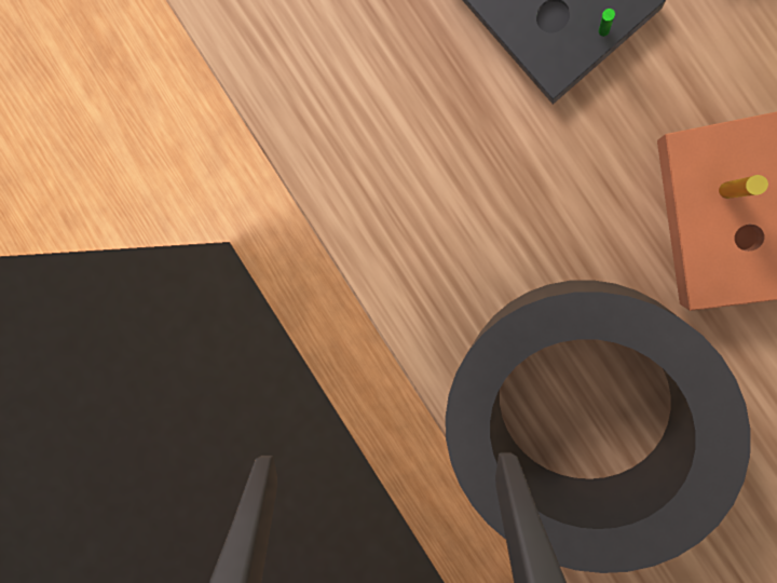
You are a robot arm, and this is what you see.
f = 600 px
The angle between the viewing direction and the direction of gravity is 16 degrees.
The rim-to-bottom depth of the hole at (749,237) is 1 centimetre.
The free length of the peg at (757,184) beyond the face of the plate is 3 centimetres.
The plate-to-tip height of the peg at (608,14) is 2 centimetres.
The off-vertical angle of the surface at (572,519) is 1 degree.
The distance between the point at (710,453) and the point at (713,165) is 11 centimetres.
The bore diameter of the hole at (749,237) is 1 centimetre.
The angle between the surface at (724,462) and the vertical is 90 degrees.
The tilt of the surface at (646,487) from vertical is 0 degrees.
